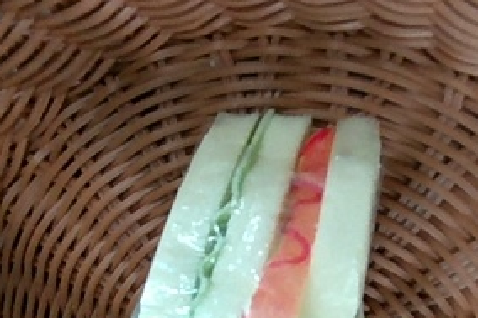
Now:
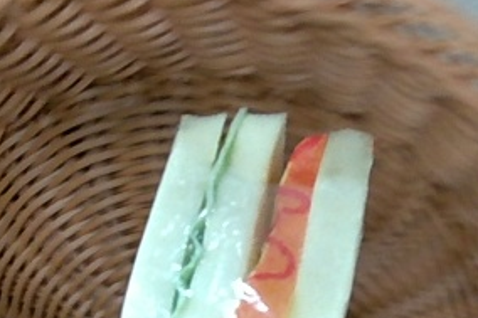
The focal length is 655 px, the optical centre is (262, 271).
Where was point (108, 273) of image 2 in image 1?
hidden
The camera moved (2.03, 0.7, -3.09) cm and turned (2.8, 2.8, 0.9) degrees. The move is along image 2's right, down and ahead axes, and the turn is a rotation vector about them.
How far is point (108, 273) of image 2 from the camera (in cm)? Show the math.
Same point in image 1: hidden, so can't triangulate
Estimated depth ≈ 24.0 cm
